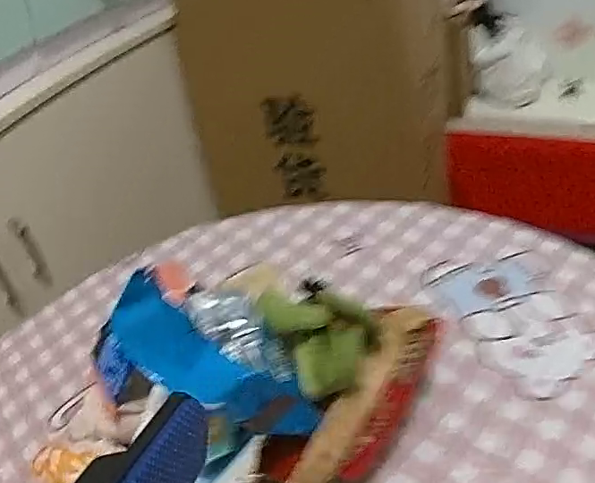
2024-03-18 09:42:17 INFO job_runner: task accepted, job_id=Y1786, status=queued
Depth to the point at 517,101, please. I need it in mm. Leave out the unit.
1262
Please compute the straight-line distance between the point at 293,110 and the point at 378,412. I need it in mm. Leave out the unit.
808
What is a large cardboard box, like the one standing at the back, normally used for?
Packing, shipping or storing goods
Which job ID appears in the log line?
Y1786
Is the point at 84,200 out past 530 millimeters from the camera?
yes
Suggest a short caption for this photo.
Colourful clutter on a checked tablecloth
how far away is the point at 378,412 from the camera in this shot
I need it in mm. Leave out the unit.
245
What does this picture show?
A blurry view of a cluttered pile of colourful items, including something bright blue and something green, on a table with a checked cover, with a large brown cardboard box behind it.
